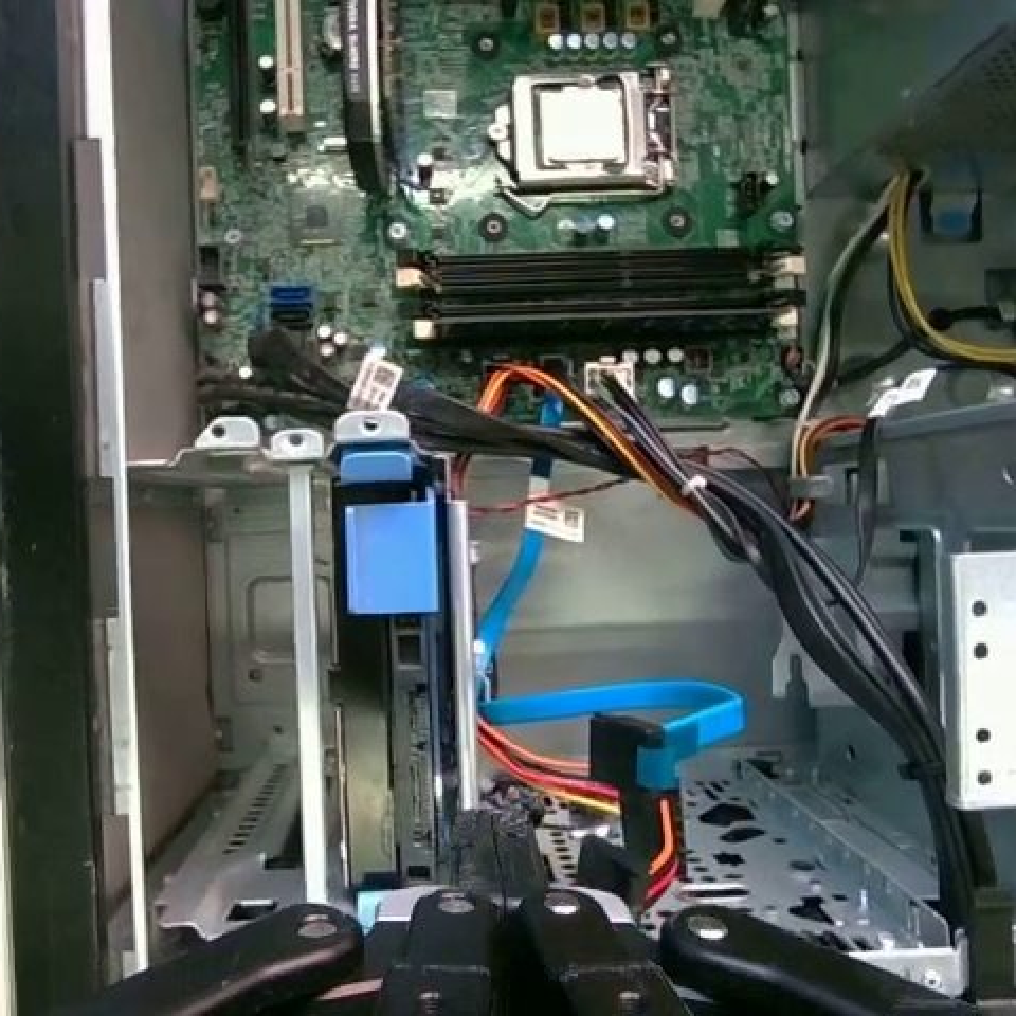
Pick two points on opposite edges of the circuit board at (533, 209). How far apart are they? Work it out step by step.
True size ≈ 24.3 cm
Edges: (197, 209), (796, 209)
Size in the image = 796 - 197 = 599 px
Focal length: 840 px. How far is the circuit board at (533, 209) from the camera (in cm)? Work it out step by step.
Distance from the camera = focal length · true size / size in the image = 840 · 24.3 / 599 = 34.1 cm
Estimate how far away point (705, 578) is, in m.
0.359
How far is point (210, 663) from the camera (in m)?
0.348
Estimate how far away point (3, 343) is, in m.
0.180
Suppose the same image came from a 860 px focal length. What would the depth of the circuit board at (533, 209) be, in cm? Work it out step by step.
Distance from the camera = focal length · true size / size in the image = 860 · 24.3 / 599 = 34.9 cm
